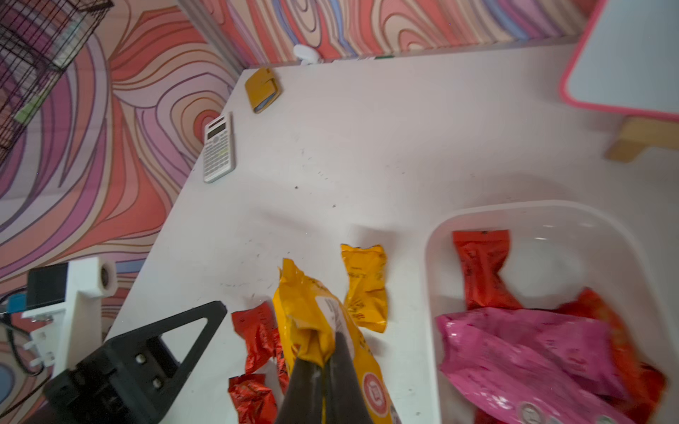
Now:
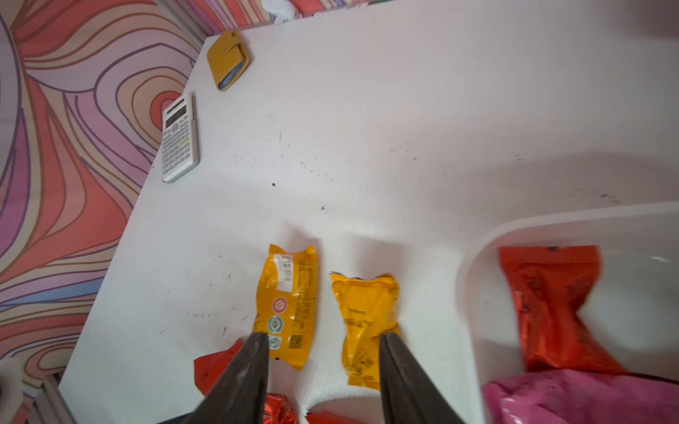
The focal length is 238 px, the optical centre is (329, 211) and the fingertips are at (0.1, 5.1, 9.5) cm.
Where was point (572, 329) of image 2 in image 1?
[492, 282]
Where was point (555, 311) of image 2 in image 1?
[483, 271]
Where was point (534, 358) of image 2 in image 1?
[471, 302]
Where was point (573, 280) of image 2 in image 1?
[494, 251]
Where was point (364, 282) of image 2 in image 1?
[363, 251]
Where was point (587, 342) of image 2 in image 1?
[502, 290]
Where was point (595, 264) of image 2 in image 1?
[507, 241]
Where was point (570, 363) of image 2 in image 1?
[491, 303]
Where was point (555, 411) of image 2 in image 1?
[477, 326]
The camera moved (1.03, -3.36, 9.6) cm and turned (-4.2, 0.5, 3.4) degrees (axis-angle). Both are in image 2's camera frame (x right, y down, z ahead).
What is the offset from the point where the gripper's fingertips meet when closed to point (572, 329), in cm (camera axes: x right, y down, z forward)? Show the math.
In image 1: (492, 282)
Lens distortion: small
Corrected for the turn = (492, 282) rotated by (4.2, -0.5, -3.4) degrees = (490, 254)
Disparity in x = 490 - 572 = -82 px
Pixels from centre = 490 - 329 = 161 px
Depth = (focal length · move right - pixels from centre · move ahead) / disparity = (238 · 1.03 - 161 · 9.6) / (-82) = (245.14 - 1545.6) / (-82) = -1300.46 / (-82) = 15.9 cm
Right of the camera ≈ 16.3 cm
Down from the camera ≈ 7.4 cm
From the fingertips = (right, down, depth) - fingertips = (16.3, 7.4, 15.9) - (0.1, 5.1, 9.5) = (16.2, 2.3, 6.4) cm
Between the fingers? no
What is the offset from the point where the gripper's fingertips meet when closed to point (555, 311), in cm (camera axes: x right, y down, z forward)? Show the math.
In image 1: (483, 271)
Lens distortion: small
Corrected for the turn = (483, 271) rotated by (4.2, -0.5, -3.4) degrees = (481, 244)
Disparity in x = 481 - 555 = -74 px
Pixels from centre = 481 - 329 = 152 px
Depth = (focal length · move right - pixels from centre · move ahead) / disparity = (238 · 1.03 - 152 · 9.6) / (-74) = (245.14 - 1459.2) / (-74) = -1214.06 / (-74) = 16.4 cm
Right of the camera ≈ 15.6 cm
Down from the camera ≈ 6.5 cm
From the fingertips = (right, down, depth) - fingertips = (15.6, 6.5, 16.4) - (0.1, 5.1, 9.5) = (15.5, 1.4, 6.9) cm
Between the fingers? no
